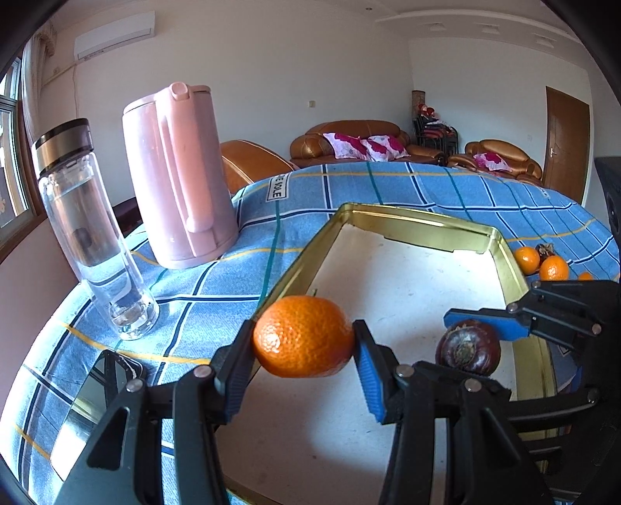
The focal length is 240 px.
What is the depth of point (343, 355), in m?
0.10
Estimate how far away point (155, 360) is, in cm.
16.8
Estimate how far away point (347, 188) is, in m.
0.35
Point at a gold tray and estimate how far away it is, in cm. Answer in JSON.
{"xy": [421, 228], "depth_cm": 25.2}
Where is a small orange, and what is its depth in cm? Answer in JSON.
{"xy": [302, 335], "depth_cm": 9.0}
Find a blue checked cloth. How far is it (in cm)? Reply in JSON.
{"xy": [205, 302], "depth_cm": 22.6}
